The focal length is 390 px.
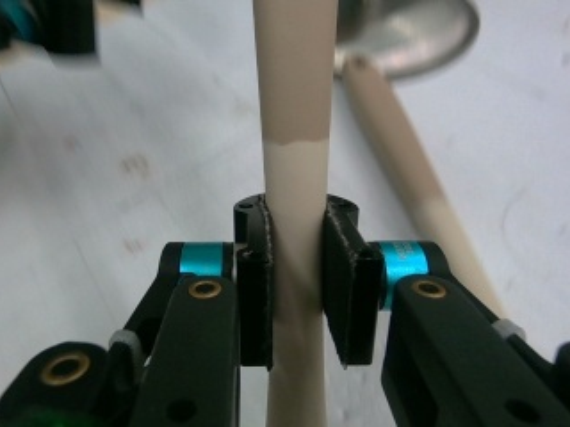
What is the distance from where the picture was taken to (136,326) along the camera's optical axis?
0.219ft

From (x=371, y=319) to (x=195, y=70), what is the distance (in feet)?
0.792

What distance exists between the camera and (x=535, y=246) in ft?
0.568

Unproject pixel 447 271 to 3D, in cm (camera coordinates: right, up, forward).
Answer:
(3.2, -1.1, 8.0)

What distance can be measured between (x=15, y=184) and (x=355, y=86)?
0.683 feet

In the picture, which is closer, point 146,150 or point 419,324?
point 419,324

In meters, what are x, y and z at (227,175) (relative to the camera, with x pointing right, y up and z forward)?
(-0.032, 0.021, 0.209)

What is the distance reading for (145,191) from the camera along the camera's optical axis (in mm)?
207

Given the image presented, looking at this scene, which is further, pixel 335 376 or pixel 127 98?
pixel 127 98

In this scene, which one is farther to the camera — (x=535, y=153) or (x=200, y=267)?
(x=535, y=153)

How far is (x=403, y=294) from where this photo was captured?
0.070m

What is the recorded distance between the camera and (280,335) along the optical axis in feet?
0.310

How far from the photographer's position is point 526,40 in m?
0.258

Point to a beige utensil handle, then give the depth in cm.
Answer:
(294, 98), 7.3 cm

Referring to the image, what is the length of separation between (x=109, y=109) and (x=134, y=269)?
0.130 meters

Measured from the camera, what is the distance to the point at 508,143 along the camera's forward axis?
0.208m

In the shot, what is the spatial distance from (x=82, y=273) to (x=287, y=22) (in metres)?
0.161

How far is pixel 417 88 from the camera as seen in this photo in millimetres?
239
